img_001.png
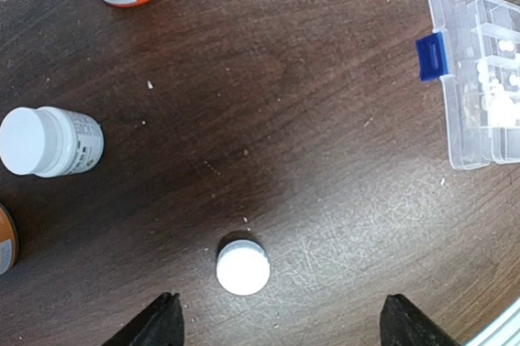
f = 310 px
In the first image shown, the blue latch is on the right.
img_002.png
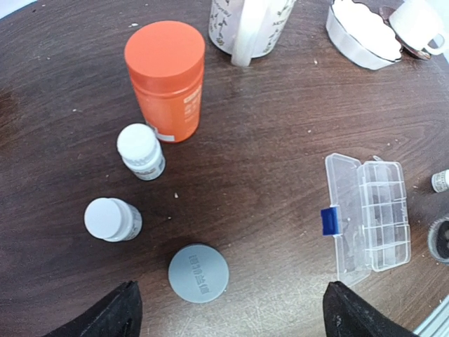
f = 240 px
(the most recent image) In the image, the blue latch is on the right.
